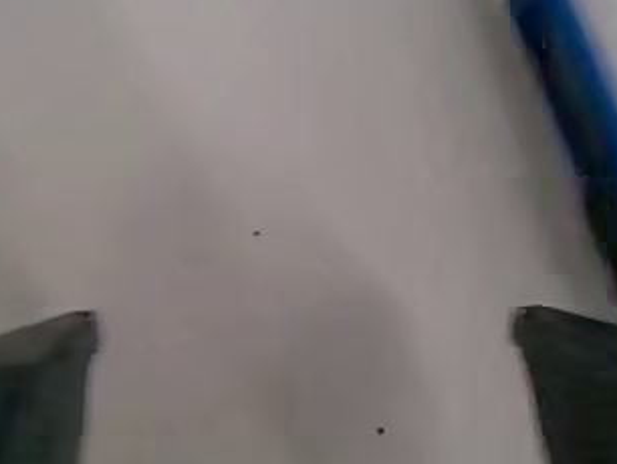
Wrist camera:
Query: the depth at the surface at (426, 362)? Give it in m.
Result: 0.126 m from the camera.
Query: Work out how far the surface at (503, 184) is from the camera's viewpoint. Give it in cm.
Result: Maybe 13.9 cm.
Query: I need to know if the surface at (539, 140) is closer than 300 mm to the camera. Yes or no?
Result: Yes.
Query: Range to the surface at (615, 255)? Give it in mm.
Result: The depth is 130 mm.
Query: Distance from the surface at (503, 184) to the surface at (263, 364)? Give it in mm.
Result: The distance is about 52 mm.
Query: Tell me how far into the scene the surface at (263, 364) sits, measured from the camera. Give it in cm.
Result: Around 12.5 cm.
